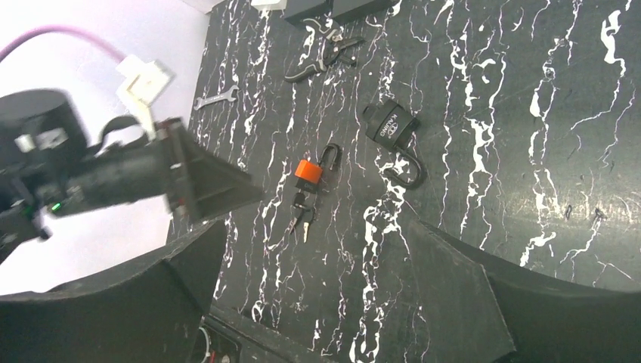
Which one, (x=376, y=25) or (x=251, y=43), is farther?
(x=251, y=43)

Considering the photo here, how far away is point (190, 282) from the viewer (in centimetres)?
11.0

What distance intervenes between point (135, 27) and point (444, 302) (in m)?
0.941

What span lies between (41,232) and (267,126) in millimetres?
393

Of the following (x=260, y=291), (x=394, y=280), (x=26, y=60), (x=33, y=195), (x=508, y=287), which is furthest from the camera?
(x=26, y=60)

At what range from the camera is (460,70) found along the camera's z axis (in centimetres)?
40.0

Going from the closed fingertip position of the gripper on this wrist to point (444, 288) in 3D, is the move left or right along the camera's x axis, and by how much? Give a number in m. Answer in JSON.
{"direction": "right", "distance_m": 0.048}

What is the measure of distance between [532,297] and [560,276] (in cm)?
30.9

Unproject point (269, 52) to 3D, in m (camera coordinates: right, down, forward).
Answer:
(-0.105, -0.269, 0.664)

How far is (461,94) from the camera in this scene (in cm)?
39.5

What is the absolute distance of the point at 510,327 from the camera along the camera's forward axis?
7.0cm

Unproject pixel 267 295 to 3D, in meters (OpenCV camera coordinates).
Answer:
(-0.090, 0.184, 0.546)

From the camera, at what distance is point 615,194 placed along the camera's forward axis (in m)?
0.288

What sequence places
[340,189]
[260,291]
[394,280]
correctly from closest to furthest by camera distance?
1. [394,280]
2. [340,189]
3. [260,291]

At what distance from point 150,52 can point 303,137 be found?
539 mm

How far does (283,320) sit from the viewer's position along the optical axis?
1.685ft

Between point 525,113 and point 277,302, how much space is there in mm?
432

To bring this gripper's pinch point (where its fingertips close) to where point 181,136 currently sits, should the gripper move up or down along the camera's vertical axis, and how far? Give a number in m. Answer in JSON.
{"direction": "up", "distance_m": 0.063}

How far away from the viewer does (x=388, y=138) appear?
42.2 centimetres

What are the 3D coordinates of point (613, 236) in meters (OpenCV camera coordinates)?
(0.257, 0.045, 0.285)

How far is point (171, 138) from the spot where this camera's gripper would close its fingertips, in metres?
0.220

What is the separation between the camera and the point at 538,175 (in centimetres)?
32.8

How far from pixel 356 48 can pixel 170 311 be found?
0.500m

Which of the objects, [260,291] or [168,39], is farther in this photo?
[168,39]

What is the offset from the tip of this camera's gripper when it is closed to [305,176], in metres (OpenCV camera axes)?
(-0.016, -0.030, 0.339)

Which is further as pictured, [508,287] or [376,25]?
[376,25]

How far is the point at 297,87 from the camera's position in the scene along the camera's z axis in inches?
23.24
